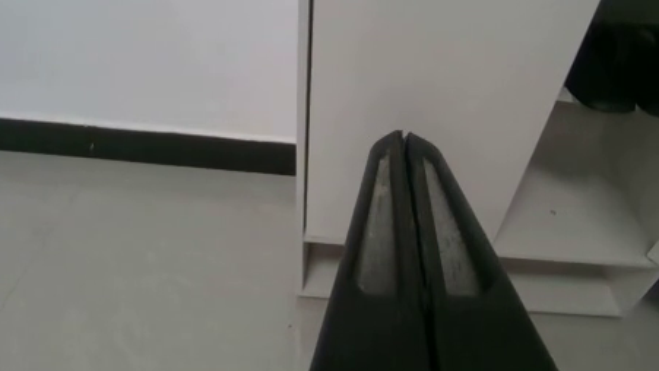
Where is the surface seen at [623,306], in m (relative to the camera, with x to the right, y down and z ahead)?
(0.509, 0.210, 0.792)

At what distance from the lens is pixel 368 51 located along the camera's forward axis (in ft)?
1.539

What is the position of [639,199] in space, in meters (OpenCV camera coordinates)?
(0.519, 0.024, 0.759)

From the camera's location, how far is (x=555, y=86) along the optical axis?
0.491 m

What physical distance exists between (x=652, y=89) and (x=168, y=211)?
31.83 inches

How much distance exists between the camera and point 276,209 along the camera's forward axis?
0.926 m

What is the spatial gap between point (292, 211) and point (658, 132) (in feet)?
2.119

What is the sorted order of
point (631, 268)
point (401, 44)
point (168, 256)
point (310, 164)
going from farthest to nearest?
1. point (168, 256)
2. point (631, 268)
3. point (310, 164)
4. point (401, 44)

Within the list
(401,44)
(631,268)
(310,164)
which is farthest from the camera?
(631,268)

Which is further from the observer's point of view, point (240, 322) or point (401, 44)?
point (240, 322)

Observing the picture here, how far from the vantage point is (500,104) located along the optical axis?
51.0 centimetres

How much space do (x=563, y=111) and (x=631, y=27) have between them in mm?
238

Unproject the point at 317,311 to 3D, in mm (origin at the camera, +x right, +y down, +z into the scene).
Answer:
(-18, 207, 793)

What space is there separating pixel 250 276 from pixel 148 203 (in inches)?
10.01

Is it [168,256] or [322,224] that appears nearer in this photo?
[322,224]

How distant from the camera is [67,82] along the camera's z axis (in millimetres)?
878

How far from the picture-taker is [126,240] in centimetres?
86.6

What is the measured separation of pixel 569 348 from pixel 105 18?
93.5 cm

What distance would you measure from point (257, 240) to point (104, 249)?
26.0 cm

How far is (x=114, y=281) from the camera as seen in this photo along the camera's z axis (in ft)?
2.675

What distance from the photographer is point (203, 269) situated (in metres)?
0.836

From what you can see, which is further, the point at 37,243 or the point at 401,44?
the point at 37,243

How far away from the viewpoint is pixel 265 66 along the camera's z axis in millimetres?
828
